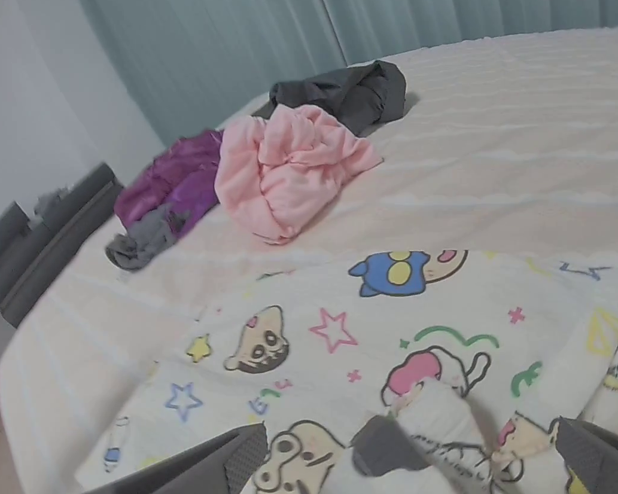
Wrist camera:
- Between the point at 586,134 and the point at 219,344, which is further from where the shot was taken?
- Looks like the point at 586,134.
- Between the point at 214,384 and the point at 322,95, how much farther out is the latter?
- Around 267 mm deeper.
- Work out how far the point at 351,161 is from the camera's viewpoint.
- It's about 368 mm away.
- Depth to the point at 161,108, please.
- 2177 mm or so.
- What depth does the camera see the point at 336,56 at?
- Somewhere near 1388 mm.
